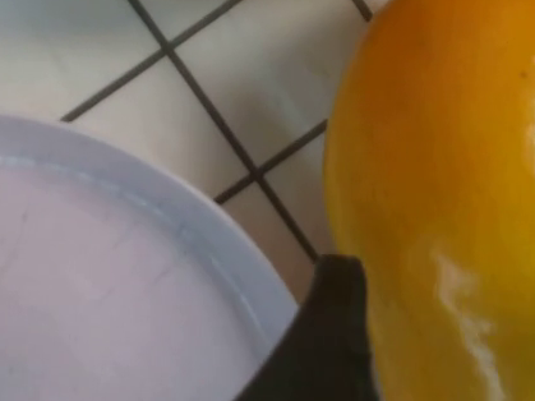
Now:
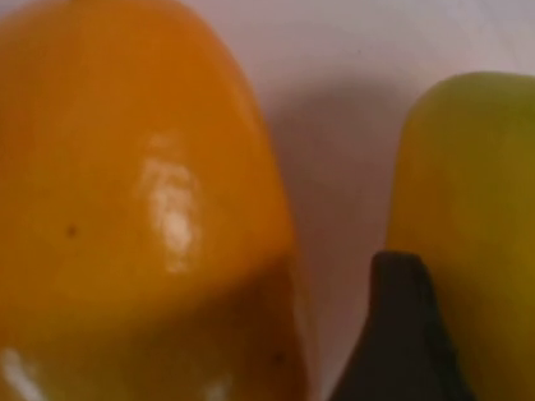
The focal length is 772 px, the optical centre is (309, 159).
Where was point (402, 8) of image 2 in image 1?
[52, 318]
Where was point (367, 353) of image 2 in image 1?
on the gripper
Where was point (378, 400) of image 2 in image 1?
on the gripper
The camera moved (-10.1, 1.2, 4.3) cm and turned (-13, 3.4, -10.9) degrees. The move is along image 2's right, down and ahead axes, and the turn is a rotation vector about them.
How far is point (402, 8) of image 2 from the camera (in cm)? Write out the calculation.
Same point in image 1: (52, 318)
Lens distortion: small
Corrected for the turn = (52, 318) rotated by (13, -3.4, 10.9) degrees = (-5, 87)
Parallax in x = -5 - 402 = -407 px
Pixels from centre = -5 - 309 = -314 px
Depth = (focal length · move right - pixels from centre · move ahead) / parallax = (772 · (-10.1) - (-314) · 4.3) / (-407) = (-7797.2 - (-1350.2)) / (-407) = -6447 / (-407) = 15.8 cm
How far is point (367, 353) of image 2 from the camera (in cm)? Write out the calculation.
Same point in image 1: it moves with the camera, so can't triangulate
Estimated depth ≈ 8.1 cm
